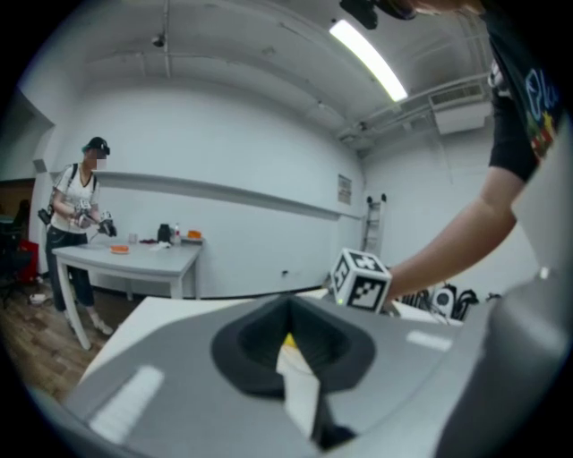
Nearer to camera: the point at (376, 235), or the point at (314, 200)?
point at (314, 200)
Tell me how far into the scene the point at (256, 233) sits, measured from the camera. I need it in m. Roughly is fine. Number only.
1.7
From this vantage point, how far off is the point at (372, 208) (m)? Roughly is fine. Number only.
2.6
Find the depth of the point at (218, 198). I need it in m. Roughly is fine. Number only.
1.5
Checking: how far is the point at (321, 116) from my camera right now (m)? Roughly is fine. Number only.
1.9
How far into the scene is the point at (329, 143), counting from the camera (m)? Roughly is fine. Number only.
2.3
